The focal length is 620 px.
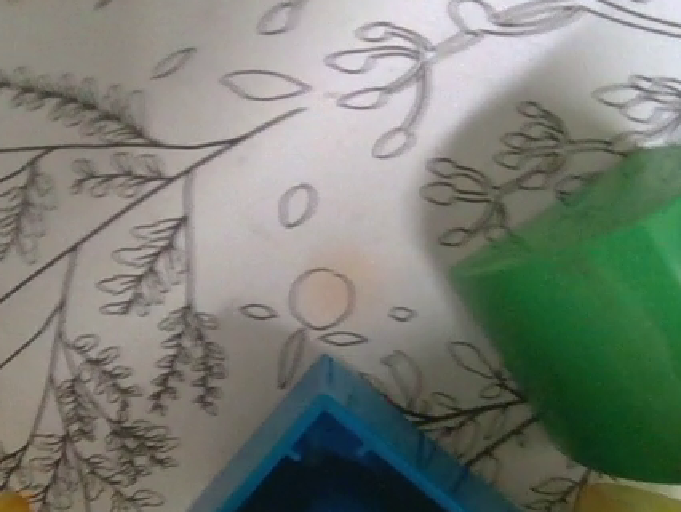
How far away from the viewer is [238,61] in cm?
8.7

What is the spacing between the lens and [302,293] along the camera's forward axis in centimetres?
9.1

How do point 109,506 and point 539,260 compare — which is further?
point 109,506

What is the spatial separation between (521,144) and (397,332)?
0.03 metres

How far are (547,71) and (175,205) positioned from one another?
0.06 metres

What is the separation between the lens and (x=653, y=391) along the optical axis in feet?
0.23

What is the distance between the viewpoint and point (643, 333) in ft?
0.22

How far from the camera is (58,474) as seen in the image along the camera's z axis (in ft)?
0.30

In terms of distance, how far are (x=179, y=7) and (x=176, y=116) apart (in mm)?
15

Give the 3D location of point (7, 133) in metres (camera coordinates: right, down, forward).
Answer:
(-0.048, -0.018, 0.087)

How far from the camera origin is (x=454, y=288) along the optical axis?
0.297 feet

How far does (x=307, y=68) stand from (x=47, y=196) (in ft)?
0.14

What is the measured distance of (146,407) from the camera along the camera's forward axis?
0.09 meters

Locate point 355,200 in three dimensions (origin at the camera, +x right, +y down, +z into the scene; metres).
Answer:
(0.002, -0.008, 0.090)

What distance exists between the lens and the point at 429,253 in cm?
9.0

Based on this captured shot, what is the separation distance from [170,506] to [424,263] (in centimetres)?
5.4

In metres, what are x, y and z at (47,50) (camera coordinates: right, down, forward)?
(-0.042, -0.029, 0.087)

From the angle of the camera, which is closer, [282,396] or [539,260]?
[539,260]

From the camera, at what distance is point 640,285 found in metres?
0.06
